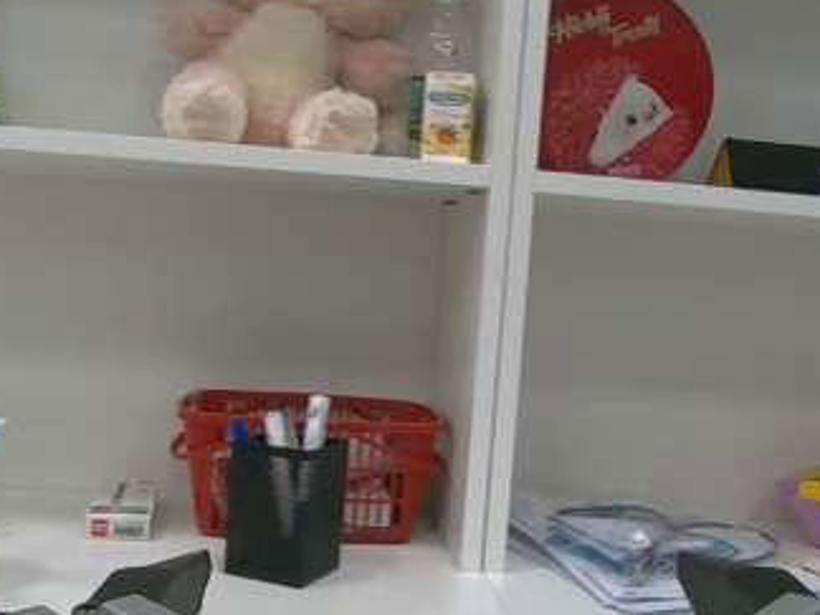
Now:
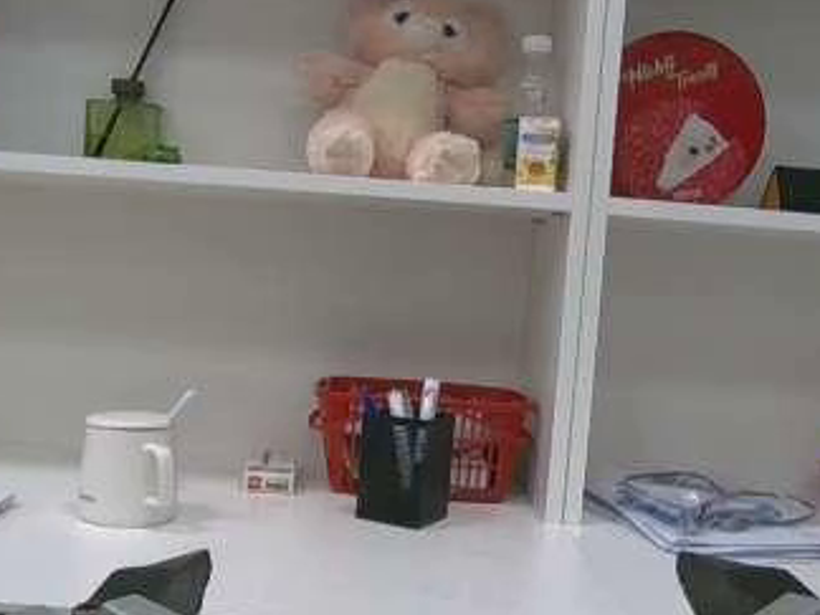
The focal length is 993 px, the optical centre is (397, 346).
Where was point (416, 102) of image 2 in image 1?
[300, 55]
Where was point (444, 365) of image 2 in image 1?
[339, 375]
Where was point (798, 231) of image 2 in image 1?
[755, 213]
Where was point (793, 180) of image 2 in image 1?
[746, 156]
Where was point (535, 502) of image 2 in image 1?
[448, 543]
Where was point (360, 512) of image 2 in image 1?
[229, 566]
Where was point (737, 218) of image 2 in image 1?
[685, 198]
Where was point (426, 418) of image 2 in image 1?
[311, 447]
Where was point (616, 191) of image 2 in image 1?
[543, 163]
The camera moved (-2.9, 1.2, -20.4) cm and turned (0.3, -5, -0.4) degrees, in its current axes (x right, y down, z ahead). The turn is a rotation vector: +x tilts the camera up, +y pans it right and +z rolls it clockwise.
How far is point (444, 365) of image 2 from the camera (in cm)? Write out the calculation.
Match in image 1: (339, 375)
Lens distortion: small
Without the rotation = (339, 375) rotated by (-0.3, 5, 0.4) degrees = (426, 380)
Shift in x = 426 - 444 = -18 px
Pixels from centre = 426 - 397 = 29 px
Depth = (focal length * move right - pixels from centre * move ahead) / shift = (993 * (-2.9) - 29 * (-20.4)) / (-18) = (-2879.7 - (-591.6)) / (-18) = -2288.1 / (-18) = 127.1 cm
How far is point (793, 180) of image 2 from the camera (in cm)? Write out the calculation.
Match in image 1: (746, 156)
Lens distortion: small
Without the rotation = (746, 156) rotated by (-0.3, 5, 0.4) degrees = (848, 158)
Shift in x = 848 - 793 = 55 px
Pixels from centre = 848 - 397 = 451 px
Depth = (focal length * move right - pixels from centre * move ahead) / shift = (993 * (-2.9) - 451 * (-20.4)) / 55 = (-2879.7 - (-9200.4)) / 55 = 6320.7 / 55 = 114.9 cm
